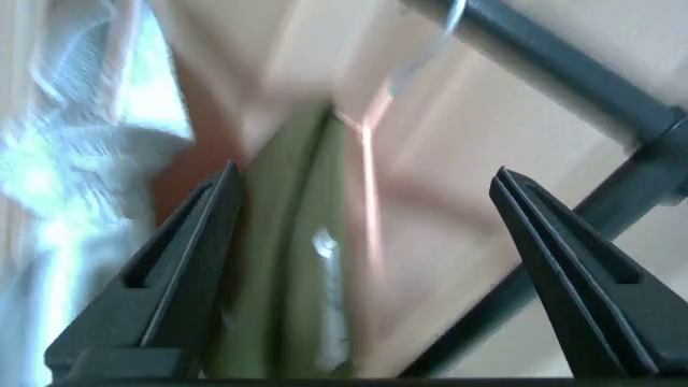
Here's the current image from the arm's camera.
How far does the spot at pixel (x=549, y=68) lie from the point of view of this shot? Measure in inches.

12.2 in

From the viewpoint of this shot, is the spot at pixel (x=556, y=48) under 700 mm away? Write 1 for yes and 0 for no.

1

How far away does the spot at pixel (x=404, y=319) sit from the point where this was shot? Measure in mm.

490 mm

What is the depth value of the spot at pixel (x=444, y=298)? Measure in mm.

455 mm

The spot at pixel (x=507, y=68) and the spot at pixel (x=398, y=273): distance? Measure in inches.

10.7 in

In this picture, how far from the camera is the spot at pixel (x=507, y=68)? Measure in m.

0.326 m

